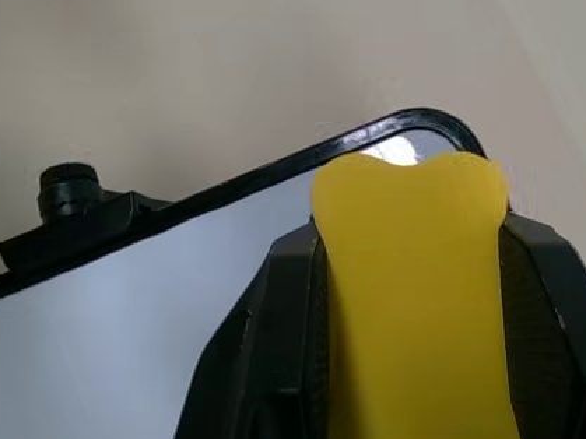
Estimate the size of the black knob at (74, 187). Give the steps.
Real size ≈ 1.4 cm
Opposite edges: (38, 198), (98, 181)
Size in the image = √((98 - 38)² + (198 - 181)²) = 62 px
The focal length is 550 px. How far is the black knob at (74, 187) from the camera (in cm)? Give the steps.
Depth = focal length × real size / size in the image = 550 × 1.4 / 62 = 12.4 cm
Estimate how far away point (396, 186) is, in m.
0.09
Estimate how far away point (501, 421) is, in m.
0.08
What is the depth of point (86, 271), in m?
0.12
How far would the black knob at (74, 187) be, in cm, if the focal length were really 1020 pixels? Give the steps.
Depth = focal length × real size / size in the image = 1020 × 1.4 / 62 = 23.0 cm
